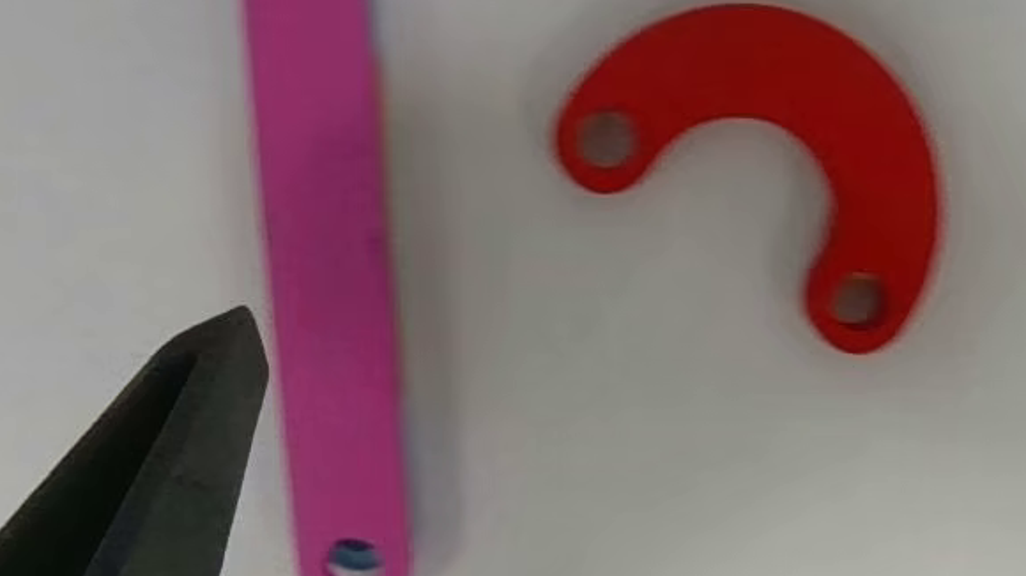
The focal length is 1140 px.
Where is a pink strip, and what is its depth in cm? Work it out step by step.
Position in the image: (313, 83)
Edge pixels: (263, 216), (384, 206)
Apparent span = √((384 − 263)² + (216 − 206)²) = 121 px
True span ≈ 2.0 cm
Distance = focal length × true span / apparent span = 1140 × 2.0 / 121 = 18.8 cm
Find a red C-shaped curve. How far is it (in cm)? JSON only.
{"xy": [738, 57], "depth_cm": 18.6}
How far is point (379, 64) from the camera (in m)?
0.194
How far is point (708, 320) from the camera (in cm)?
20.1
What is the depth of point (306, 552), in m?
0.195
